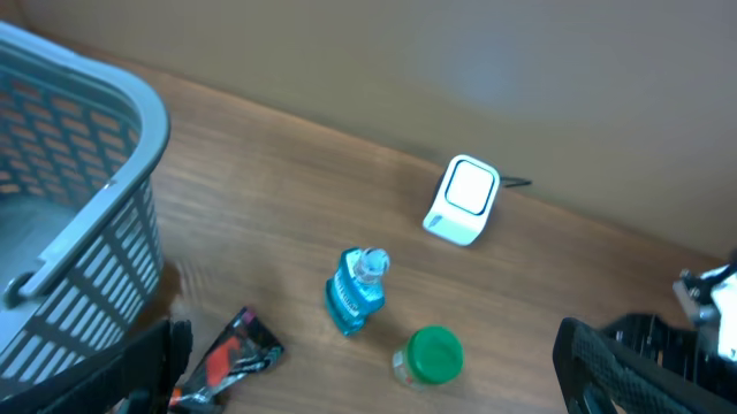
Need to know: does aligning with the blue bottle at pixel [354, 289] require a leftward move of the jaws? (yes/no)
Yes
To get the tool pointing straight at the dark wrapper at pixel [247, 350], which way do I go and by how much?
Left: 0.150 m; down: 0.285 m
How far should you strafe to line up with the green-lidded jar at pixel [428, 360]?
Right: 0.070 m
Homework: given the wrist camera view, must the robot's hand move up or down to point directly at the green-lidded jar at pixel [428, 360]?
Down
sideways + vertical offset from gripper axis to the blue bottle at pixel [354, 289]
Left: 0.017 m; down: 0.192 m
